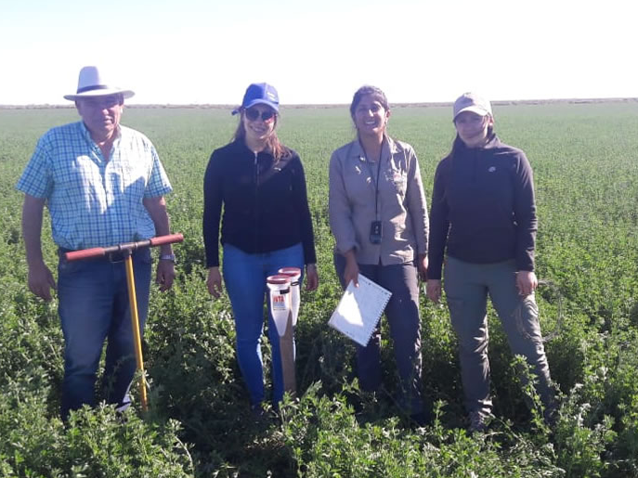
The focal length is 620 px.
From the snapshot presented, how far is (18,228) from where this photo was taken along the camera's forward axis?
415 inches

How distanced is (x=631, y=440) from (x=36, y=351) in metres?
4.24

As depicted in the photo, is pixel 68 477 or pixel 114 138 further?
pixel 114 138

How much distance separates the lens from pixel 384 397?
4539 mm

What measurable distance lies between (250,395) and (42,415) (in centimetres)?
135

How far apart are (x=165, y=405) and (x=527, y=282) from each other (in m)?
2.61

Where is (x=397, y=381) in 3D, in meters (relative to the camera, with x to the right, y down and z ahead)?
(0.60, 1.09, 4.72)

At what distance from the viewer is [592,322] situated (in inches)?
219

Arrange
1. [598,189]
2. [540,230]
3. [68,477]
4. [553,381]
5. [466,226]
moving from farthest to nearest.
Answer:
[598,189], [540,230], [553,381], [466,226], [68,477]

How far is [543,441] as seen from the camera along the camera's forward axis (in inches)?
140

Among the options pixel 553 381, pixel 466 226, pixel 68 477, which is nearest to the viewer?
pixel 68 477

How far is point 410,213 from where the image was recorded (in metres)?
4.13

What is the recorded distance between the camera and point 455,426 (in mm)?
4357

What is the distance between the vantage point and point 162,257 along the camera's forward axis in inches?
172

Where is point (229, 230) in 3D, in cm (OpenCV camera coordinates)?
(-57, -5, 408)

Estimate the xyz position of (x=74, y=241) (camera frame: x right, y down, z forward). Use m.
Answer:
(-1.44, 0.02, 3.82)

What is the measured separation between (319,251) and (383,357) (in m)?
3.08

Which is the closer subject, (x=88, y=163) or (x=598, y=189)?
(x=88, y=163)

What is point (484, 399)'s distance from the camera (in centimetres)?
413

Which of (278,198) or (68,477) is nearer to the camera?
(68,477)

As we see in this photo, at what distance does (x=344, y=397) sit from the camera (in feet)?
11.8

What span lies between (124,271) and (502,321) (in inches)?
95.3

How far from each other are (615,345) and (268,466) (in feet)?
8.31
